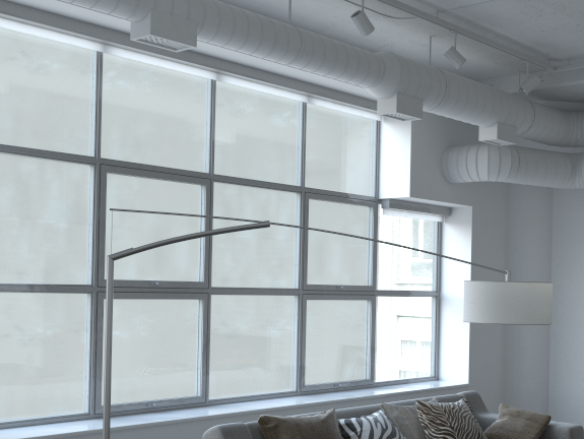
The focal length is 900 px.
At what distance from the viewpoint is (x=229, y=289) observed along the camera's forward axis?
20.6 ft

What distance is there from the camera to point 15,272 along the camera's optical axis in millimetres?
18832

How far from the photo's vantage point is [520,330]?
8.22 meters

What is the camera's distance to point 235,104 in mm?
24883

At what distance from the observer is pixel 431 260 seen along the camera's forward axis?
42.9m

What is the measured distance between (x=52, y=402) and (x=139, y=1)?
53.2 feet

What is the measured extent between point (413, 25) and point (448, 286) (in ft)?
8.83

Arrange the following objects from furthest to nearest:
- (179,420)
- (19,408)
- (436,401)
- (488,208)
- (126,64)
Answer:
(126,64) → (19,408) → (488,208) → (436,401) → (179,420)

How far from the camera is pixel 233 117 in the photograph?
990 inches

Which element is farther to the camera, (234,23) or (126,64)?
(126,64)

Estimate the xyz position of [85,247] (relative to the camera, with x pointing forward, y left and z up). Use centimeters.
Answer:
(2073, 468, -65)

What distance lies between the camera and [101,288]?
5.51 m

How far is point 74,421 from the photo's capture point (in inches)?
210

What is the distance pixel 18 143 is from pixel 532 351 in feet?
46.6

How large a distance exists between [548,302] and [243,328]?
2049 centimetres

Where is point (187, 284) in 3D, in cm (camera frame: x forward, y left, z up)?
(599, 69, -43)

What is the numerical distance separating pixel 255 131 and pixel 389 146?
18.7 meters

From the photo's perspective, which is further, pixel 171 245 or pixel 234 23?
pixel 171 245

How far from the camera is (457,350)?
7.94 m

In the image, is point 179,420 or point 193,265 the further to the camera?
point 193,265

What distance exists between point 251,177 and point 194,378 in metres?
5.88

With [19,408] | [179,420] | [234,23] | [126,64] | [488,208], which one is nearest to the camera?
[234,23]

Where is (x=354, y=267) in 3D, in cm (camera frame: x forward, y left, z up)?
(2791, -196, -150)
